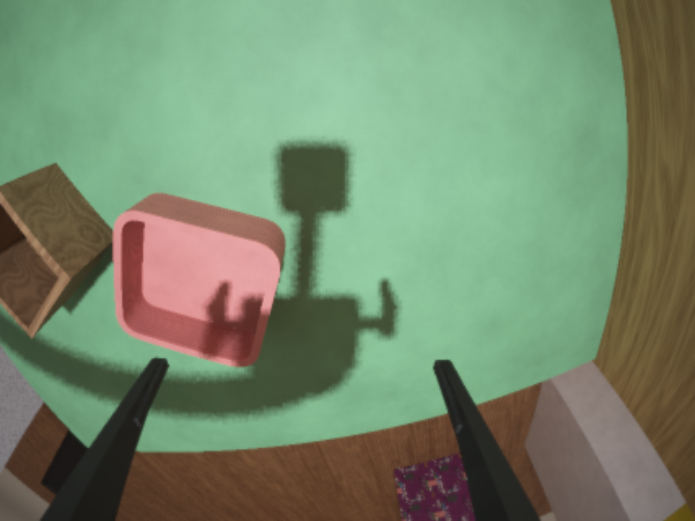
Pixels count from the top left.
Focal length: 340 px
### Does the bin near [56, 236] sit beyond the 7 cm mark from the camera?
Yes

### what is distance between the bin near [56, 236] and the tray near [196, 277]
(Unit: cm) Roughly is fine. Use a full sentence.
The bin near [56, 236] and the tray near [196, 277] are 11 cm apart.

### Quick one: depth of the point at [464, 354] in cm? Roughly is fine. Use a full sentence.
Measured from the camera, the point at [464, 354] is 31 cm away.

